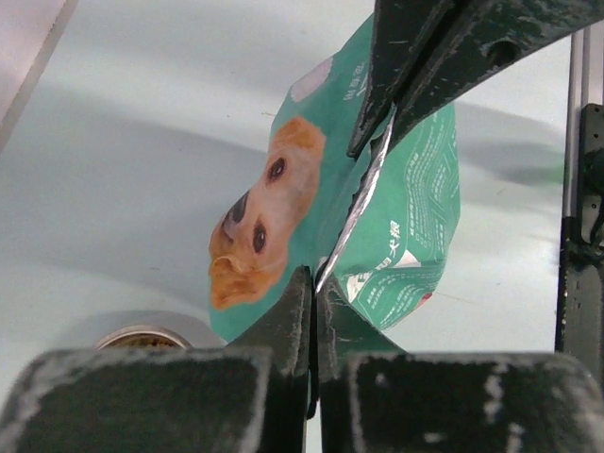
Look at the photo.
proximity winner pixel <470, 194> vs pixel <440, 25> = Pixel <440, 25>
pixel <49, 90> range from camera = 55.5 cm
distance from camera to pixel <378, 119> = 14.0 cm
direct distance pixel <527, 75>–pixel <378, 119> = 53.4 cm
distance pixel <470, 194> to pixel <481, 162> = 4.9 cm
